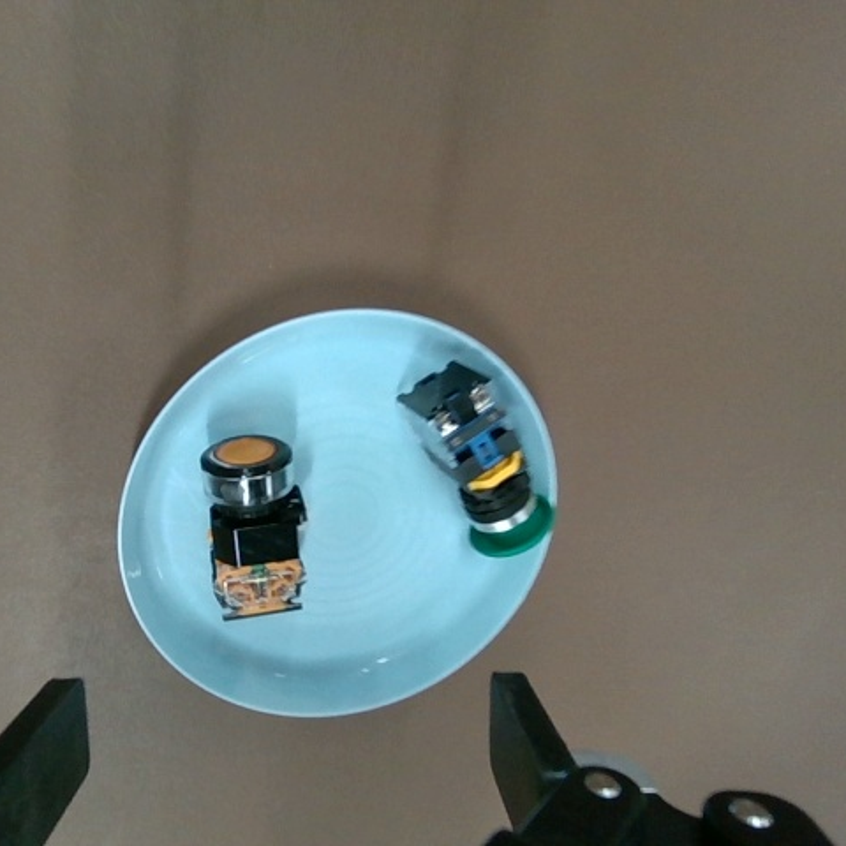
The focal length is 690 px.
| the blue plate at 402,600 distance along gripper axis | 0.155 meters |
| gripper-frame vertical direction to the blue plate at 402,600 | down |
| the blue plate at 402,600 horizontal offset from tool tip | 0.042 meters to the right |
